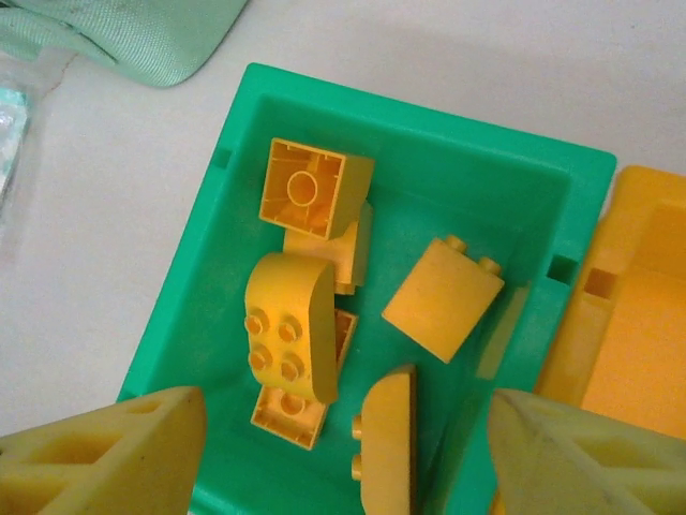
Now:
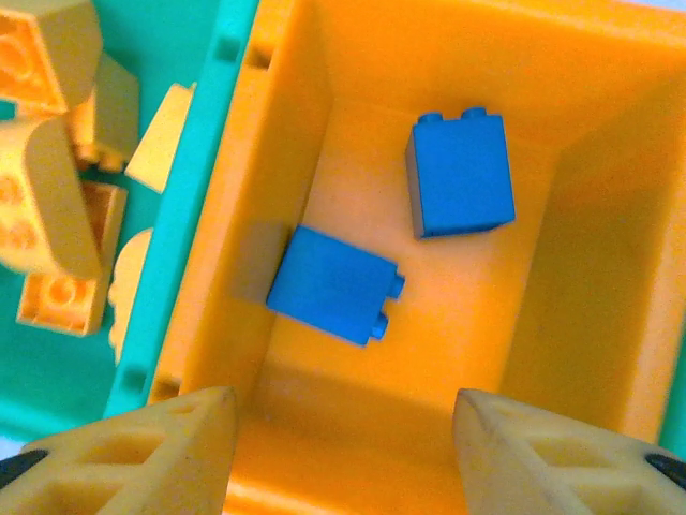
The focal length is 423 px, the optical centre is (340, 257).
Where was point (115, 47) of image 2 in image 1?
hidden
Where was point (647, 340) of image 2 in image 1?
out of view
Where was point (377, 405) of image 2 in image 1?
out of view
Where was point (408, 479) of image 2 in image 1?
out of view
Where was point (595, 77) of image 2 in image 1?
out of view
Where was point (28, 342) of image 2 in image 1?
[252, 440]
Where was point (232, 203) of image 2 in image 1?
hidden
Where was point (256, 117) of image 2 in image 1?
[592, 341]
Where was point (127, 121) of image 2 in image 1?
[367, 252]
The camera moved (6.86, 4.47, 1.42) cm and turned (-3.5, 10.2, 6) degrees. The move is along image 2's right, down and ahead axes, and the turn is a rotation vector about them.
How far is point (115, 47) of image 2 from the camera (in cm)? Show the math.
Same point in image 1: hidden, so can't triangulate
Depth ≈ 18.7 cm
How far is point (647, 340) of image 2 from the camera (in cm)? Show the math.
Same point in image 1: out of view, so can't triangulate
Depth ≈ 9.9 cm
